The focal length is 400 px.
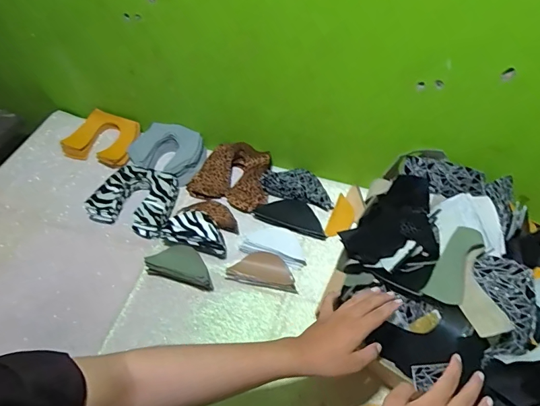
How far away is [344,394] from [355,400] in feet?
0.060

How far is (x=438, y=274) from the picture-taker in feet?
1.924

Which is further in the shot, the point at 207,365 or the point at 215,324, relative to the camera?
the point at 215,324

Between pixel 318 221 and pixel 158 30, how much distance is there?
17.86 inches

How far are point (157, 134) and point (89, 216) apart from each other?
0.743ft

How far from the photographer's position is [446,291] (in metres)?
0.568

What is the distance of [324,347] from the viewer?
0.482 meters

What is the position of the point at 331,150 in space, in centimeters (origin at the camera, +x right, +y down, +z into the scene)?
(11.8, -10.0, 77.6)

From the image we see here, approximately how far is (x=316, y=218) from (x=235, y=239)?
0.533 feet

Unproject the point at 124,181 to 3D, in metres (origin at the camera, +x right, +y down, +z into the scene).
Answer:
(-0.295, -0.044, 0.816)

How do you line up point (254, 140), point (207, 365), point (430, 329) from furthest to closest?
point (254, 140) > point (430, 329) > point (207, 365)

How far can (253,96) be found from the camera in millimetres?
780

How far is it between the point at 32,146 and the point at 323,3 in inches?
27.40

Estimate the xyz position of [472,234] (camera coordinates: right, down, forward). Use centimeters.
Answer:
(29.3, 4.5, 58.5)

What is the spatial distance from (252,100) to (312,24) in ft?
0.672

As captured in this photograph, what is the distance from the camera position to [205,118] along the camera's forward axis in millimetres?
864

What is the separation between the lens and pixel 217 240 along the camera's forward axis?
706mm

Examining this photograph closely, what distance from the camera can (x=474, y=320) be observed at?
0.524 meters

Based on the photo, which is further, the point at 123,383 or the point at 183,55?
the point at 183,55

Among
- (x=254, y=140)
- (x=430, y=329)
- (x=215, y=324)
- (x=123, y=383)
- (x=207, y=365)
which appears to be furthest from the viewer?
(x=254, y=140)

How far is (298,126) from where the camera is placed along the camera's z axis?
0.777m

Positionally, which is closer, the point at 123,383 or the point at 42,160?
the point at 123,383

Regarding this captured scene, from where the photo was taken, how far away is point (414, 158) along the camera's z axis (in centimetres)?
70.5
